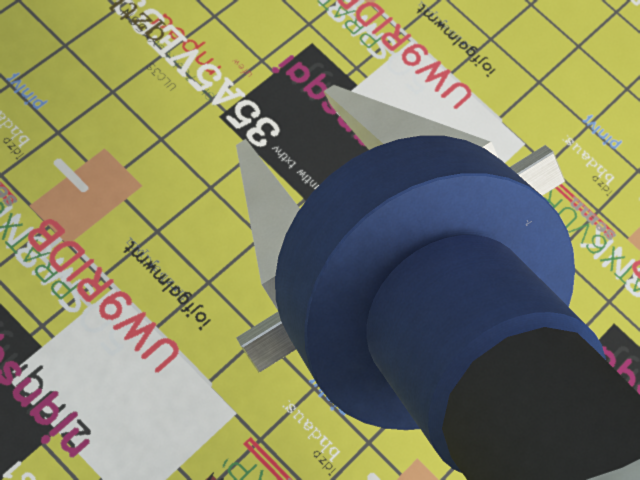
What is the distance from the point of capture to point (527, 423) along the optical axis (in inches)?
10.66

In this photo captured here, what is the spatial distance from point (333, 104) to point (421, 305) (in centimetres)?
16.3

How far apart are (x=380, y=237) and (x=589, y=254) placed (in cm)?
31.7

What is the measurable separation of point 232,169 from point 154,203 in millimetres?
43

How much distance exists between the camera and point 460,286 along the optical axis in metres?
0.310

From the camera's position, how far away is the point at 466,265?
0.317m

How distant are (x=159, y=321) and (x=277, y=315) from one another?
20.9cm

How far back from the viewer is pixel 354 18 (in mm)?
653

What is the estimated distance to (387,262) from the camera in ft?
1.086

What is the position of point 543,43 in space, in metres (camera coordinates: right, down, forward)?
(0.124, -0.109, 0.668)

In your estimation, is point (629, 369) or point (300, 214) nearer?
point (300, 214)

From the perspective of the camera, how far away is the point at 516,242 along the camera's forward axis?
13.51 inches

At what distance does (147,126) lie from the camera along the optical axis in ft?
1.988

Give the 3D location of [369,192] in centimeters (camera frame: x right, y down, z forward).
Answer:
(1.3, -1.3, 32.9)

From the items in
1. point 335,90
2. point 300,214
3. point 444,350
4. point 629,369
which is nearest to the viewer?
point 444,350

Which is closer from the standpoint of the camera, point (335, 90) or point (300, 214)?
point (300, 214)

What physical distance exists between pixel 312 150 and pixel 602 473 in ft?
1.253

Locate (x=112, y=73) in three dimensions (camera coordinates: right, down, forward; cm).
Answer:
(-10.6, -8.5, 61.5)

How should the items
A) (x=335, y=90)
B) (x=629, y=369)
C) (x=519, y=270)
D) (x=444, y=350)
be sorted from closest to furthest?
(x=444, y=350)
(x=519, y=270)
(x=335, y=90)
(x=629, y=369)

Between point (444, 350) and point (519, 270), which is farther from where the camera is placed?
point (519, 270)

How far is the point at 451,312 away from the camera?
0.999 feet

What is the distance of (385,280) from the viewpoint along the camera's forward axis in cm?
33.0

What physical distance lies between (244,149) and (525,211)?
0.145 metres
